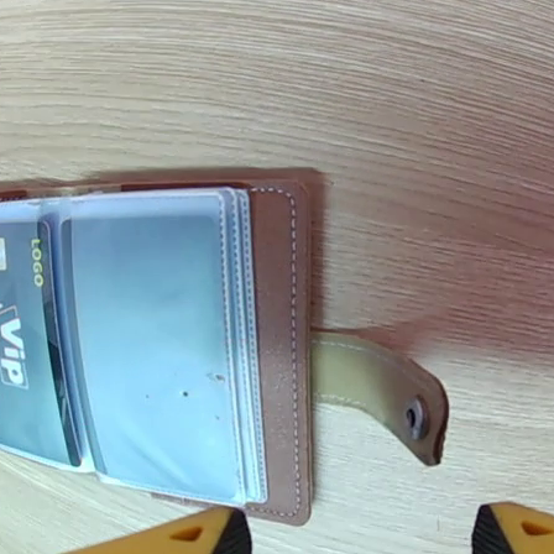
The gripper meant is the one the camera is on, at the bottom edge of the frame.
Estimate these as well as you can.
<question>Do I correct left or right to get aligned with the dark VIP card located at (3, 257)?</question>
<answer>Left.</answer>
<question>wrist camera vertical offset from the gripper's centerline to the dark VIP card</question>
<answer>23 millimetres up.</answer>
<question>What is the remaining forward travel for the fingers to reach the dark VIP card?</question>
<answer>Around 73 millimetres.</answer>
